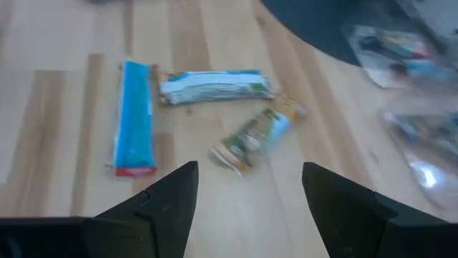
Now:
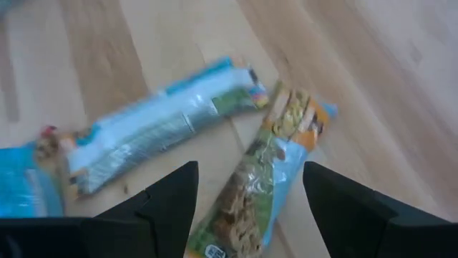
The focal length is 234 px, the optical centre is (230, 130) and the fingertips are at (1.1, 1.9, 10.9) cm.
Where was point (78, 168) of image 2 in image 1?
[166, 91]
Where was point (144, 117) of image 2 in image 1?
[213, 79]
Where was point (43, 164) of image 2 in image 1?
[149, 81]
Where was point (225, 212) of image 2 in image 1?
[246, 132]
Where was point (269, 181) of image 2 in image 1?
[270, 128]
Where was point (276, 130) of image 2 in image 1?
[278, 108]
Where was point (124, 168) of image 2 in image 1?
[195, 100]
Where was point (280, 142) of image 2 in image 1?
[279, 113]
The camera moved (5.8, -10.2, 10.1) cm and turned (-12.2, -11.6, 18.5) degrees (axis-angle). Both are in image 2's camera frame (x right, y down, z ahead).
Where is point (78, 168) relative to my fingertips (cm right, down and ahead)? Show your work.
In image 1: (166, 91)
Lens distortion: small
Corrected for the turn = (166, 91) rotated by (12.2, 11.6, -18.5) degrees = (195, 56)
Shift in x = 195 - 78 = 117 px
Pixels from centre = 195 - 230 = -35 px
Depth = (focal length * move right - pixels from centre * move ahead) / shift = (234 * 5.8 - (-35) * 10.1) / 117 = (1357.2 - (-353.5)) / 117 = 1710.7 / 117 = 14.6 cm
Right of the camera = (x - centre x) * depth / focal length = (78 - 230) * 14.6 / 234 = -9.5 cm
Down from the camera = (y - centre y) * depth / focal length = (168 - 130) * 14.6 / 234 = 2.4 cm
From the fingertips = (right, down, depth) - fingertips = (-9.5, 2.4, 14.6) - (1.1, 1.9, 10.9) = (-10.6, 0.5, 3.7) cm
If I closed now, would that point be between the fingertips? no
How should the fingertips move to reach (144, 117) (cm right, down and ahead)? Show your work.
In image 1: (213, 79)
Lens distortion: small
Corrected for the turn = (213, 79) rotated by (12.2, 11.6, -18.5) degrees = (236, 25)
Shift in x = 236 - 144 = 92 px
Pixels from centre = 236 - 230 = 6 px
Depth = (focal length * move right - pixels from centre * move ahead) / shift = (234 * 5.8 - 6 * 10.1) / 92 = (1357.2 - 60.6) / 92 = 1296.6 / 92 = 14.1 cm
Right of the camera = (x - centre x) * depth / focal length = (144 - 230) * 14.1 / 234 = -5.2 cm
Down from the camera = (y - centre y) * depth / focal length = (117 - 130) * 14.1 / 234 = -0.8 cm
From the fingertips = (right, down, depth) - fingertips = (-5.2, -0.8, 14.1) - (1.1, 1.9, 10.9) = (-6.3, -2.7, 3.2) cm
If I closed now, would that point be between the fingertips? no
